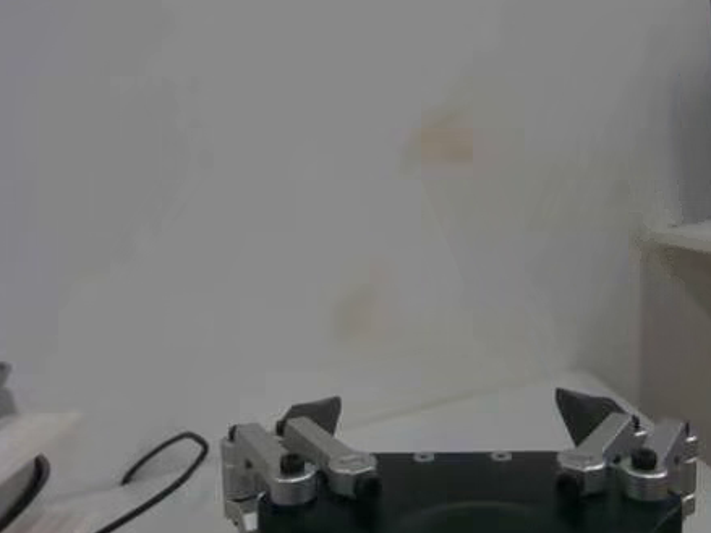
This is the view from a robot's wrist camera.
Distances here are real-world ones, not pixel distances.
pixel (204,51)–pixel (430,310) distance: 15.2 inches
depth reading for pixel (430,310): 25.5 inches
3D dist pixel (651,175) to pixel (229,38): 20.6 inches
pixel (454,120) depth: 24.4 inches
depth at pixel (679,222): 24.9 inches
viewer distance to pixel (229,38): 24.0 inches
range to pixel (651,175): 24.6 inches
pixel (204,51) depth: 24.1 inches
